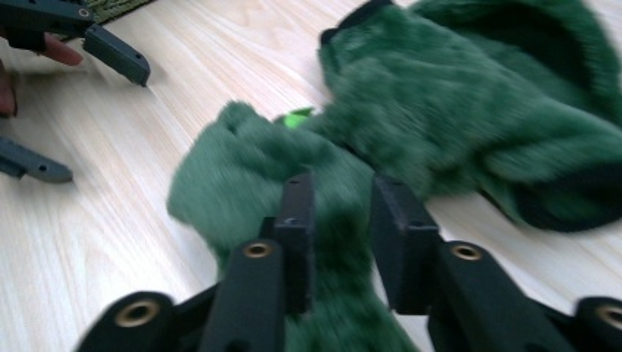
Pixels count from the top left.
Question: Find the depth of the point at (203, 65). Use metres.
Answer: ~0.232 m

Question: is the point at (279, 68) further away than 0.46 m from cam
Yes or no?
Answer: no

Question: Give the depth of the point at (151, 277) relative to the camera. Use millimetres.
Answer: ~157 mm

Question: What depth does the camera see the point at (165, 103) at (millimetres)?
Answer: ~216 mm

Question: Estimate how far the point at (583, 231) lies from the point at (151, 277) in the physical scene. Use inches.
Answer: ~7.7 in

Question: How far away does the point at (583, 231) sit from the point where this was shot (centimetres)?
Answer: ~13.1 cm

